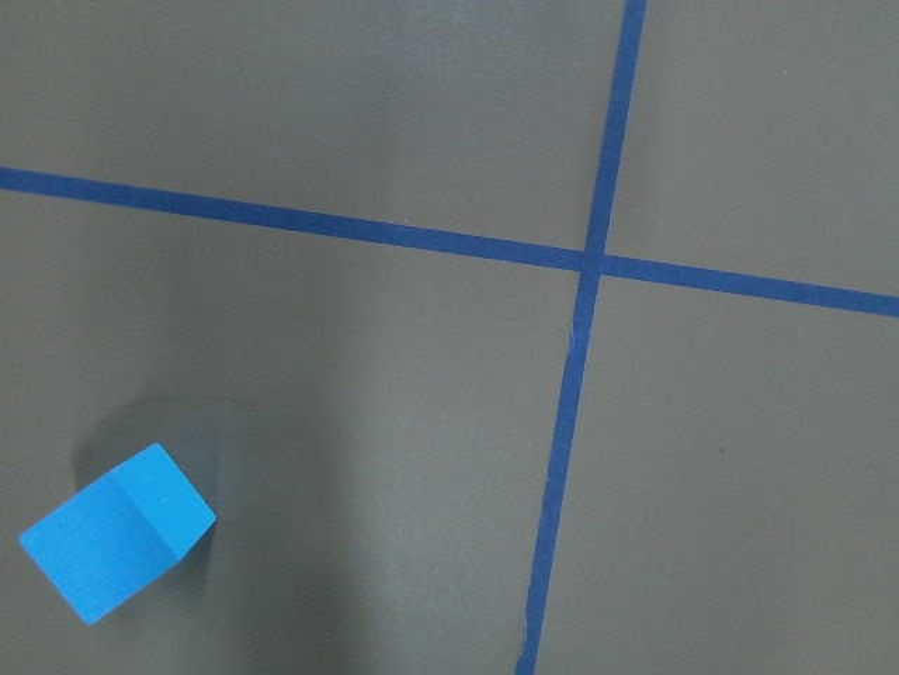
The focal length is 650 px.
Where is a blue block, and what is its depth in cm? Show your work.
Pixel: (135, 521)
Edge pixels: (87, 486), (153, 578)
Apparent size = √((153 − 87)² + (578 − 486)²) = 113 px
True size ≈ 4.5 cm
Distance from the camera = focal length × true size / apparent size = 650 × 4.5 / 113 = 25.9 cm
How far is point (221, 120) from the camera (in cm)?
30.6
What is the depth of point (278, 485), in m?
0.320
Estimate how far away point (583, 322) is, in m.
0.320
